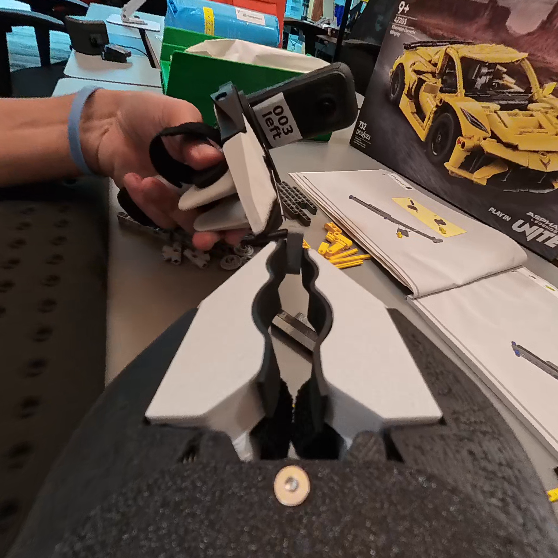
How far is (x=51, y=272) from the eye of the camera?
0.21 metres

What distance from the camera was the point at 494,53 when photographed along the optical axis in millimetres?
350

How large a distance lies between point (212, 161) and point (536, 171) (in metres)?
0.40

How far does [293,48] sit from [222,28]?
13.091ft

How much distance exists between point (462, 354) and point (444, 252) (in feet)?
0.45

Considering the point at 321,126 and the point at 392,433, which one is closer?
the point at 392,433

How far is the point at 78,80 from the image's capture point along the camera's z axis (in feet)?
1.84

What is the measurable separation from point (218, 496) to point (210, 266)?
22.4 cm

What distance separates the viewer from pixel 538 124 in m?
0.33

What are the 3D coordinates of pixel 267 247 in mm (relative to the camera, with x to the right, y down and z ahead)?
(-5, -14, 128)

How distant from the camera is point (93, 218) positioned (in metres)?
0.26

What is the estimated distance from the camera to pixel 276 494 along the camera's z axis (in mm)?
49

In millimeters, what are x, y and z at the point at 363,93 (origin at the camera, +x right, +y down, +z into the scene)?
(317, -689, 1082)

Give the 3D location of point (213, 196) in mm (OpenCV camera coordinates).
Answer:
(-36, -47, 171)

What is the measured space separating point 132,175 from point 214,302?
0.559 ft

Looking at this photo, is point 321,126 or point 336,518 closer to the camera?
point 336,518

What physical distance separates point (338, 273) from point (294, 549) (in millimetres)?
84

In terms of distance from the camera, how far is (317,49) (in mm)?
3087

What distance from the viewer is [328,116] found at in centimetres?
23.8

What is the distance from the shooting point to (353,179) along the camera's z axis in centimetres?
44.7
